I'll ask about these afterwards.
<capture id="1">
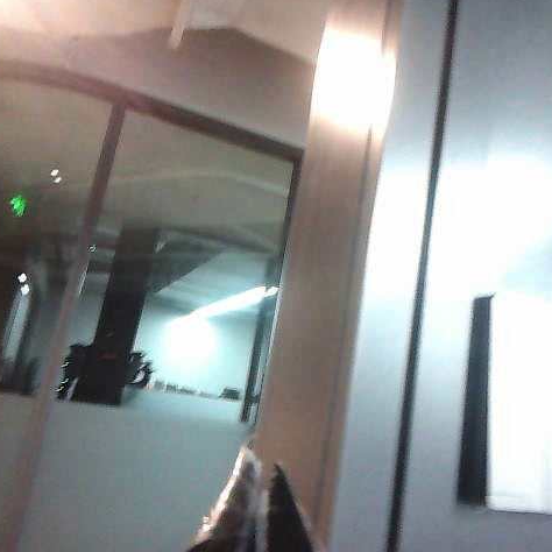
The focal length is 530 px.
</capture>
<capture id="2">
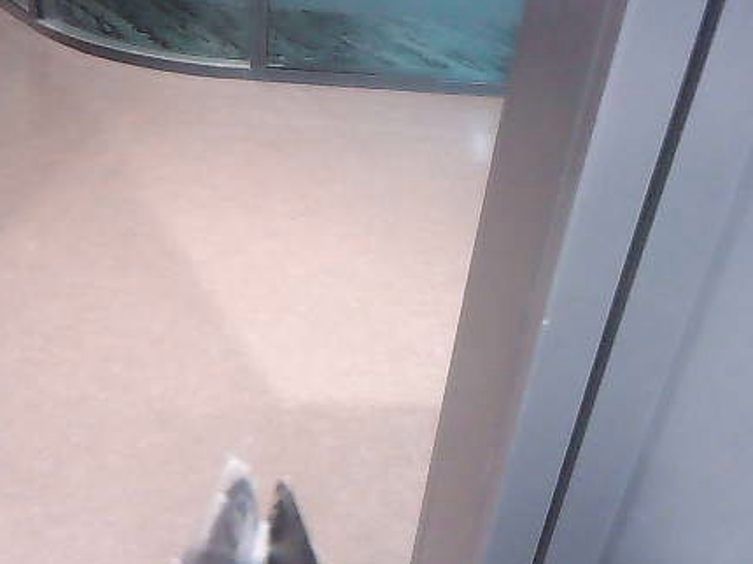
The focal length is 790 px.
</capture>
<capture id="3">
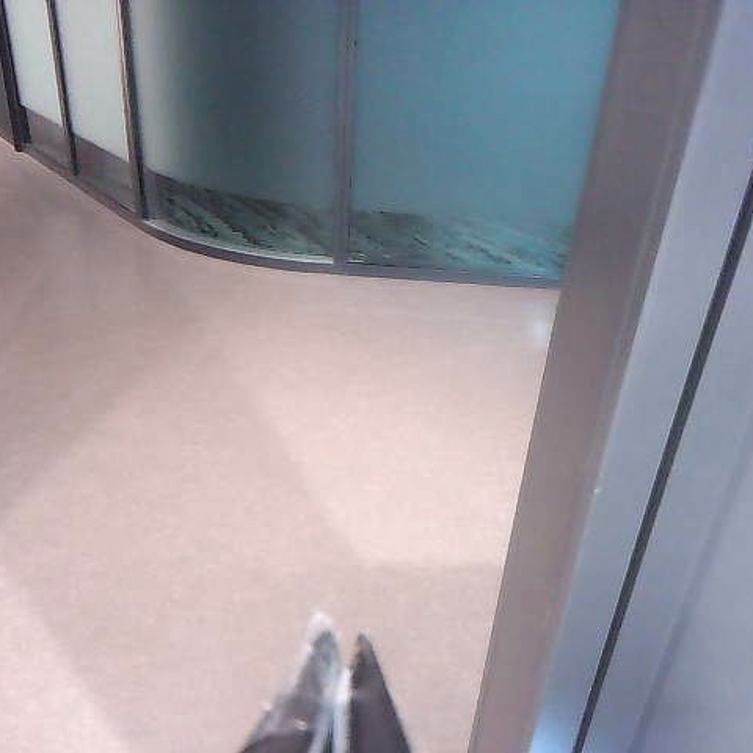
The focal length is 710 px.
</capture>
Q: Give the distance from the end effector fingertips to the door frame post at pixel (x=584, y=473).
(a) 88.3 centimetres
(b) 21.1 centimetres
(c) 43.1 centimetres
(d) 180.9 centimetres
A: b
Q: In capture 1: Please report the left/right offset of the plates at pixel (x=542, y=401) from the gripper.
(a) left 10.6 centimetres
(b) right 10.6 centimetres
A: b
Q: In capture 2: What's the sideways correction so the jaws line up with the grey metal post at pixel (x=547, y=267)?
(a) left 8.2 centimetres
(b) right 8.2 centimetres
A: b
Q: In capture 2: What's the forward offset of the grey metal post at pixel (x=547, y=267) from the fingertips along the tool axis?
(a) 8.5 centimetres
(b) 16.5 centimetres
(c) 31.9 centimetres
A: b
